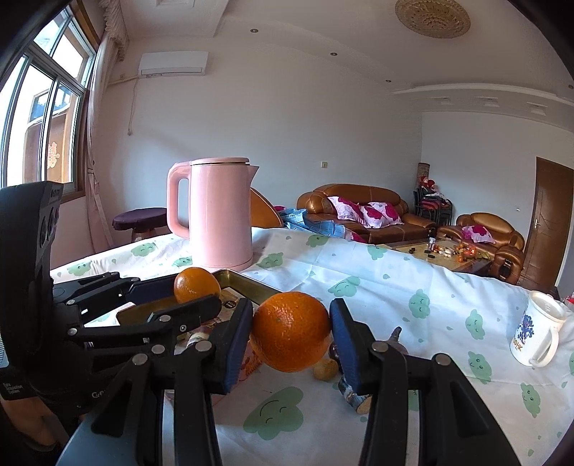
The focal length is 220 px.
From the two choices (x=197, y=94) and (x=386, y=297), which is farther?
(x=197, y=94)

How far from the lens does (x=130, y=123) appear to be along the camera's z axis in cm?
164.2

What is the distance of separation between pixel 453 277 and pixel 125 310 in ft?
1.768

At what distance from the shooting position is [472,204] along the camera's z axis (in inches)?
115.43

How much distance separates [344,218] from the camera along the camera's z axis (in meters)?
2.416

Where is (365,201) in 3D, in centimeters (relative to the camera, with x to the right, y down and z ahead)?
(107.1, -63.7, 295.3)

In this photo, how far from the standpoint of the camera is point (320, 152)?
282.7cm

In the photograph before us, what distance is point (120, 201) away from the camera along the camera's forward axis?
186.6 cm

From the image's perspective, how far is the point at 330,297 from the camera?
37.2 centimetres

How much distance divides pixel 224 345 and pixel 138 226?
2054 mm

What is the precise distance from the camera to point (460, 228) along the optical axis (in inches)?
105.94

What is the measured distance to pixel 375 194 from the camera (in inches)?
122.13

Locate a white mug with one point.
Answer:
[538, 329]

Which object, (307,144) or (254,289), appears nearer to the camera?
(254,289)

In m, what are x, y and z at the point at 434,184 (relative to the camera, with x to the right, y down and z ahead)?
(2.937, -1.273, 3.625)

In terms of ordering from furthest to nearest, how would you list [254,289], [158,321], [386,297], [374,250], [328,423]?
[374,250] → [386,297] → [254,289] → [328,423] → [158,321]

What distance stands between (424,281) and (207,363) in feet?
1.330

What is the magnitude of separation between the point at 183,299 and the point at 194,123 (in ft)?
8.335

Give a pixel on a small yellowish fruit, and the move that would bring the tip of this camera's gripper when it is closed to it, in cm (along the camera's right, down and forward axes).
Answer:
[325, 369], offset (3.6, 8.9, 6.9)
